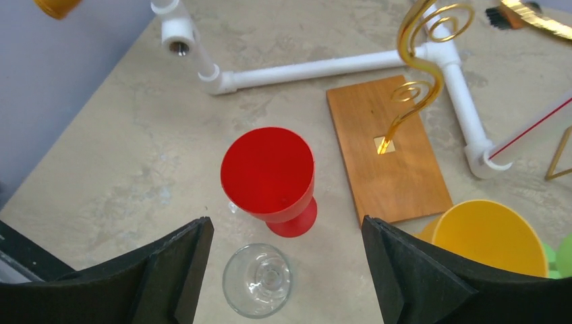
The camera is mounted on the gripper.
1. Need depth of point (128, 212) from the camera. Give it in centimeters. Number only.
43.2
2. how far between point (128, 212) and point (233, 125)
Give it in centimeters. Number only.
20.3
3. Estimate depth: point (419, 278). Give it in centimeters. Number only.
8.7
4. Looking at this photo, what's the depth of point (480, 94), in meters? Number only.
0.441
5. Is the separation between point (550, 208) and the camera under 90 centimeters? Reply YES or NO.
YES
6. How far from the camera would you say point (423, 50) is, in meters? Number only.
0.444
